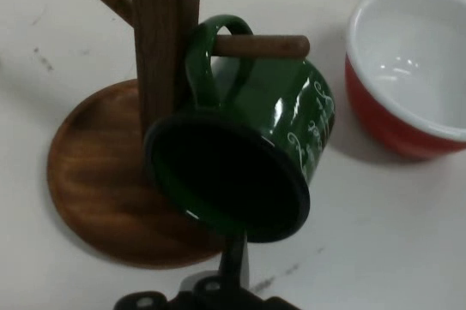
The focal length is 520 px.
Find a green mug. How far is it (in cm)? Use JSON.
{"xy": [233, 158], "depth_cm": 32.4}
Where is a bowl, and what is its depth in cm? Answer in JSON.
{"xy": [439, 80], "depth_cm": 44.6}
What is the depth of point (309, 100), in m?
0.272
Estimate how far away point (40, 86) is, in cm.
37.4
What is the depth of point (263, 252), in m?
0.348
